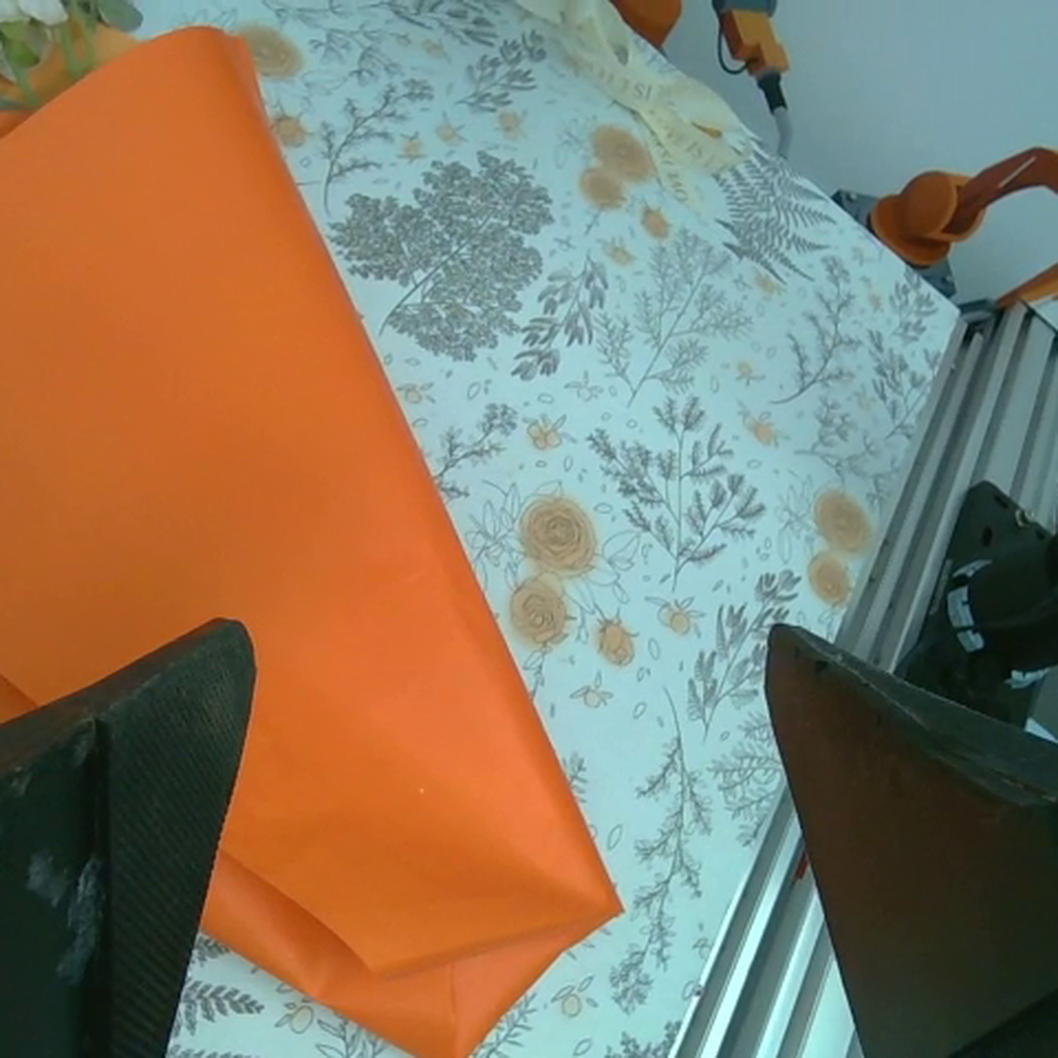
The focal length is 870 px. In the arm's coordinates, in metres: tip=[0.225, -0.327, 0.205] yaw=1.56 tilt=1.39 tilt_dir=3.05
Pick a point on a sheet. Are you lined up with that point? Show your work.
Sheet: pixel (662, 395)
Spot straight below the gripper: (331, 804)
Gap right in the image ~ 0.162 m
Gap up in the image ~ 0.233 m
Image right, in the arm's axes = (cos(yaw), sin(yaw)) = (cos(1.56), sin(1.56)) = (0.011, 1.000)
Image up, in the arm's axes = (-sin(yaw), cos(yaw)) = (-1.000, 0.011)
Move = gap right * image right + gap up * image up = 0.162 * (0.011, 1.000) + 0.233 * (-1.000, 0.011) = (-0.231, 0.165) m
New position = tip + move = (0.225, -0.327) + (-0.231, 0.165) = (-0.006, -0.162) m
Distance to move = sqrt((-0.231)**2 + 0.165**2) = 0.284 m
Lined up (within 0.02 m)? 0.284 >= 0.02, so no
